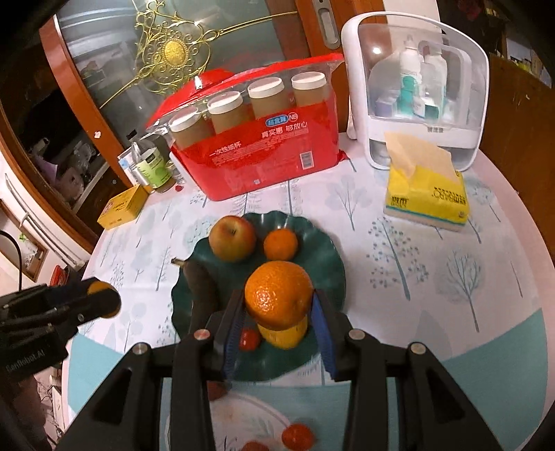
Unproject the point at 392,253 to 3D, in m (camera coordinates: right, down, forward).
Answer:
(0.155, 0.019, 0.259)

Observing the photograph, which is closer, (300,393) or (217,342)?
(217,342)

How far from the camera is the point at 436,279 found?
217 millimetres

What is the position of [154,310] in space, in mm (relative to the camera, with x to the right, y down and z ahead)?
(-212, 123, 303)

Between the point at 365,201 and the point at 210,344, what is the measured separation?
31.6 cm

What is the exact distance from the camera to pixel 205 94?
250mm

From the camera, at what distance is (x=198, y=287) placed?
0.268 meters

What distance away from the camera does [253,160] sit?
34.1 centimetres

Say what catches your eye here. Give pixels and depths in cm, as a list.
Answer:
- bright orange (279, 295): 10.2 cm

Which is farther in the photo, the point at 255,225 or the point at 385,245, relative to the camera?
the point at 255,225

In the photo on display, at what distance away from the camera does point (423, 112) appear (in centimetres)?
23.8

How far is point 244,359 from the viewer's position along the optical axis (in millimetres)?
220

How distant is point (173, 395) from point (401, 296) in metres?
0.255

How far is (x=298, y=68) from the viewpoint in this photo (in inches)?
9.43

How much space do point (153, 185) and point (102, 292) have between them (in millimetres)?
477

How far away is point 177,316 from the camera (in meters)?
0.259

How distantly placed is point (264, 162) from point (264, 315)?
0.986 feet

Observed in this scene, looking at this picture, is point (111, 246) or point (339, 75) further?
point (111, 246)
